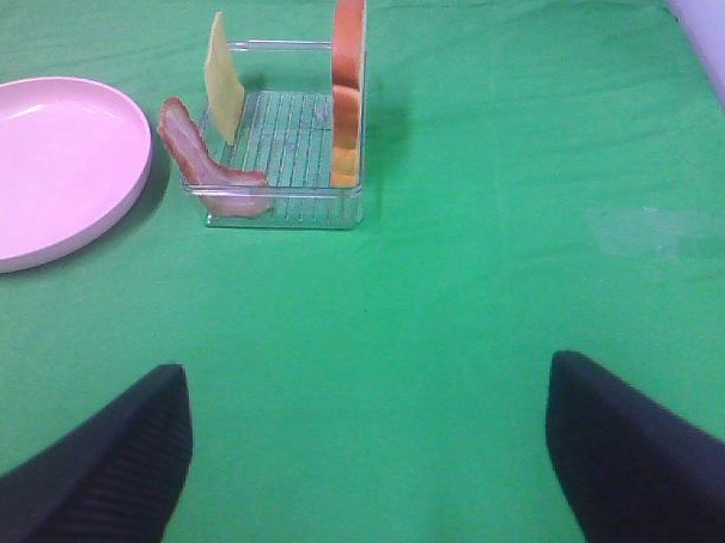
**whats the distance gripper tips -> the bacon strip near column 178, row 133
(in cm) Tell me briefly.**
The bacon strip near column 178, row 133 is located 35.5 cm from the end effector's fingertips.

